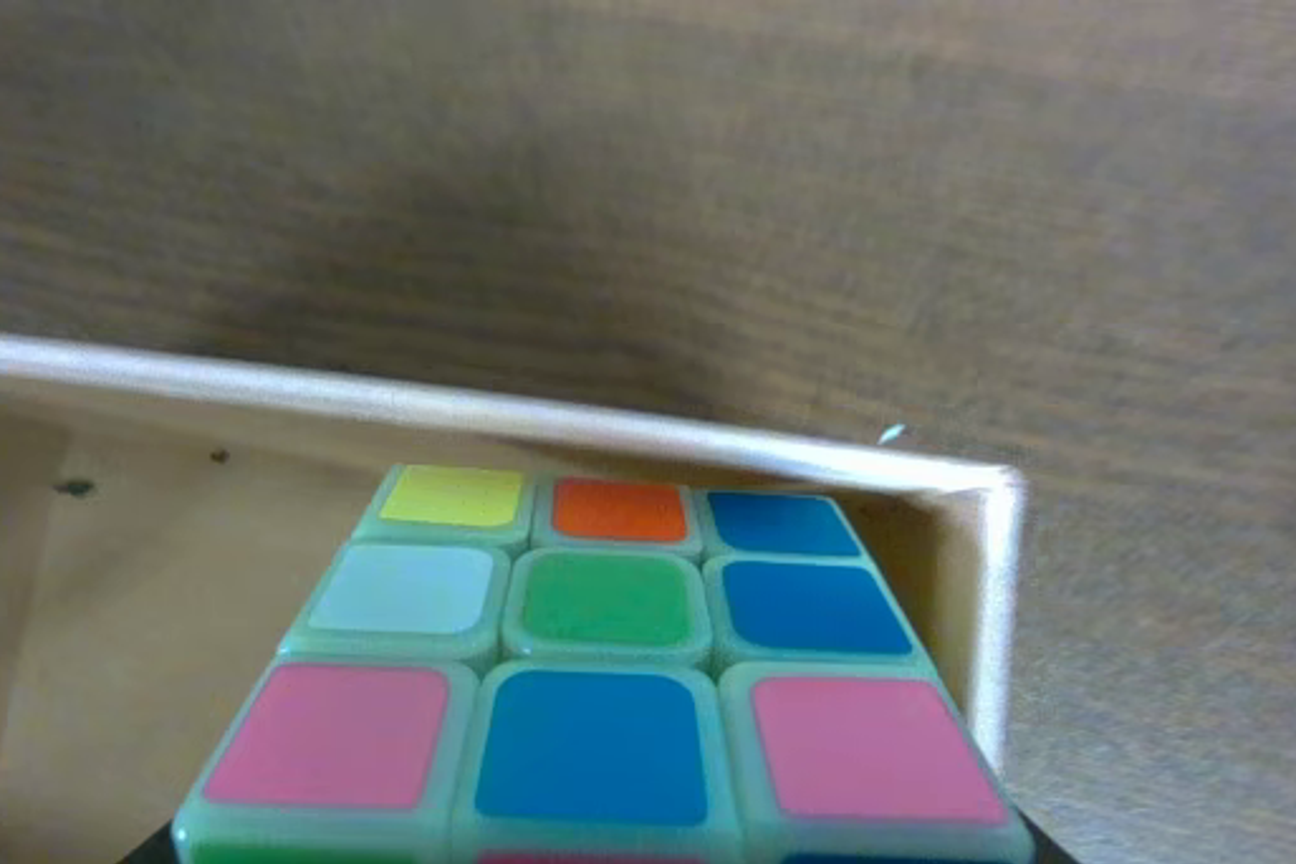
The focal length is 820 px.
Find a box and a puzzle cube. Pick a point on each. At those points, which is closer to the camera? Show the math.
Box: pixel (64, 509), depth ~ 20.5 cm
Puzzle cube: pixel (312, 819), depth ~ 5.7 cm
Comparison: 5.7 < 20.5
Closer: puzzle cube
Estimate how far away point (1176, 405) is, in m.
0.19
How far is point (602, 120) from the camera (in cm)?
20.9
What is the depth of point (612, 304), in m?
0.20
